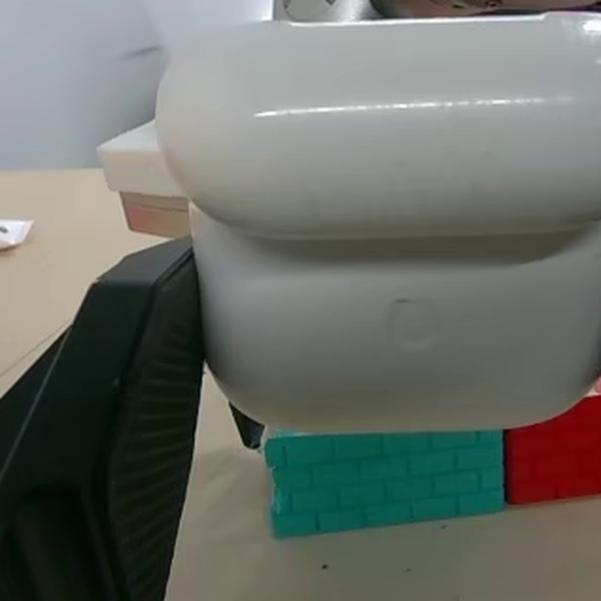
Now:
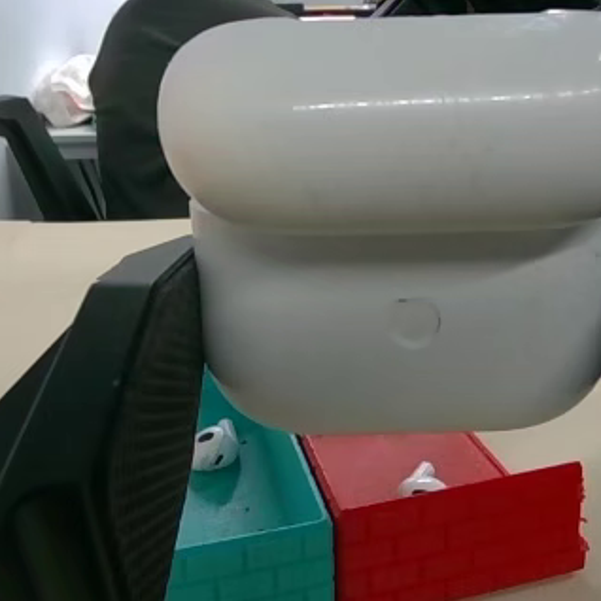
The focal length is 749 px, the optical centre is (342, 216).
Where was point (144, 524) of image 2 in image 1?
on the gripper
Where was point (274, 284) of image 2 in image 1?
moved
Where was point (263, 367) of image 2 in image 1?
on the gripper
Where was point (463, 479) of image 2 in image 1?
out of view
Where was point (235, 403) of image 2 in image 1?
on the gripper
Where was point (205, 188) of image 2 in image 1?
on the gripper
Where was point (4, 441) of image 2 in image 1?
on the gripper
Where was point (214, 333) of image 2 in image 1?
on the gripper
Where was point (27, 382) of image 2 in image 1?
on the gripper
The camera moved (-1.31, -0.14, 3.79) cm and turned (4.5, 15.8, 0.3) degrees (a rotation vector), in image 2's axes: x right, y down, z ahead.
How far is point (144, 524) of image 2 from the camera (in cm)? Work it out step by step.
Same point in image 1: it moves with the camera, so can't triangulate
Estimated depth ≈ 7.0 cm
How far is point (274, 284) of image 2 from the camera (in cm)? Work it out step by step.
Same point in image 1: it moved, so can't triangulate
Estimated depth ≈ 8.5 cm
